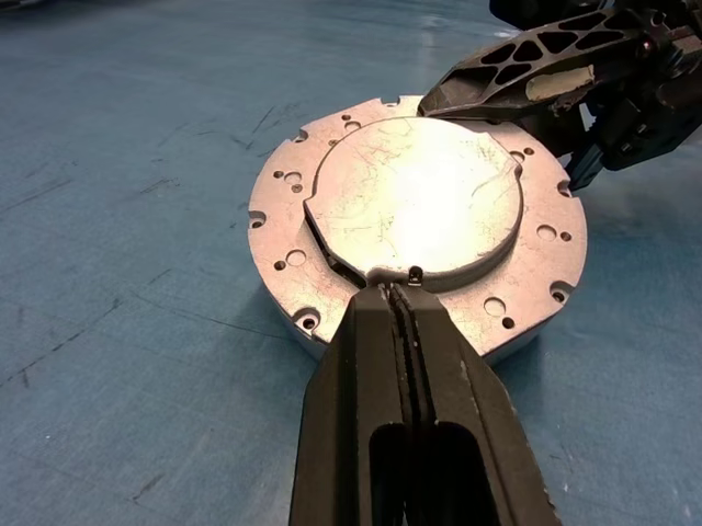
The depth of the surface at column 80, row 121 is 10 inches.
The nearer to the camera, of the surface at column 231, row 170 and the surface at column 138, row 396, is the surface at column 138, row 396.
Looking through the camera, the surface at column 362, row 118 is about 6 inches away.
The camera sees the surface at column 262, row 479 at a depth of 4 inches.
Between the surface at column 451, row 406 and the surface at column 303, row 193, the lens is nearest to the surface at column 451, row 406.
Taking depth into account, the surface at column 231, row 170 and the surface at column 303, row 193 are 4 inches apart.
